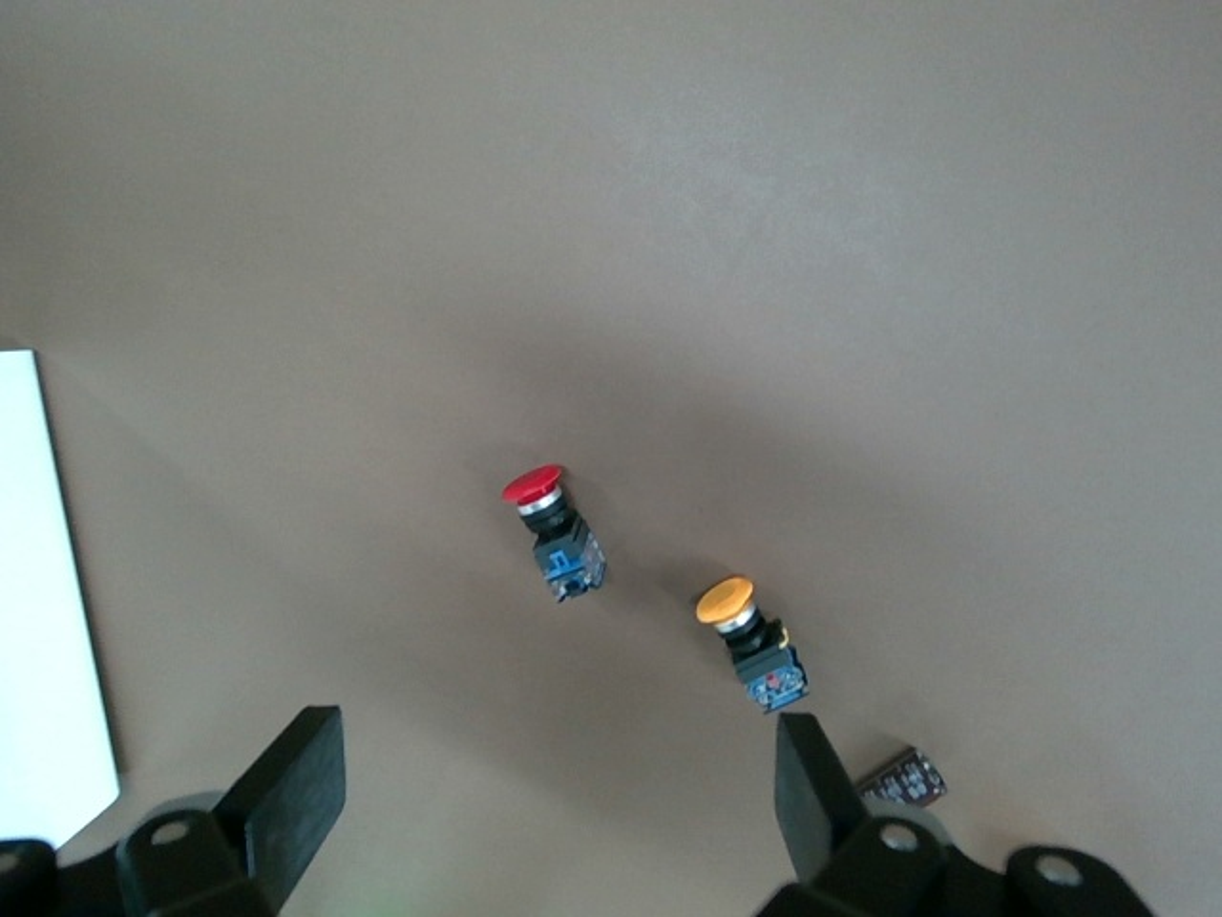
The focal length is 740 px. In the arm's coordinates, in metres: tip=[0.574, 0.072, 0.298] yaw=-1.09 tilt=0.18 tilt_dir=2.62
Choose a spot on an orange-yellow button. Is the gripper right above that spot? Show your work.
Orange-yellow button: at (749, 631)
Going straight down, the gripper lands at: (666, 455)
Gap right in the picture ≈ 0.052 m
Gap up in the picture ≈ -0.104 m
Picture right, in the arm's axes = (cos(yaw), sin(yaw)) = (cos(-1.09), sin(-1.09)) = (0.462, -0.887)
Picture up, in the arm's axes = (-sin(yaw), cos(yaw)) = (0.887, 0.462)
Move = gap right * picture right + gap up * picture up = 0.052 * (0.462, -0.887) + (-0.104) * (0.887, 0.462) = (-0.068, -0.094) m
Target = tip + move = (0.574, 0.072) + (-0.068, -0.094) = (0.506, -0.022) m
Distance to move = sqrt((-0.068)^2 + (-0.094)^2) = 0.116 m
Lined up (within 0.02 m)? 0.116 >= 0.02, so no
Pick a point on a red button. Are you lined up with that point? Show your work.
Red button: at (550, 520)
Going straight down, the gripper lands at: (666, 455)
Gap right in the picture ≈ -0.066 m
Gap up in the picture ≈ -0.034 m
Picture right, in the arm's axes = (cos(yaw), sin(yaw)) = (cos(-1.09), sin(-1.09)) = (0.462, -0.887)
Picture up, in the arm's axes = (-sin(yaw), cos(yaw)) = (0.887, 0.462)
Move = gap right * picture right + gap up * picture up = -0.066 * (0.462, -0.887) + (-0.034) * (0.887, 0.462) = (-0.061, 0.043) m
Target = tip + move = (0.574, 0.072) + (-0.061, 0.043) = (0.513, 0.115) m
Distance to move = sqrt((-0.061)^2 + 0.043^2) = 0.075 m
Lined up (within 0.02 m)? 0.075 >= 0.02, so no
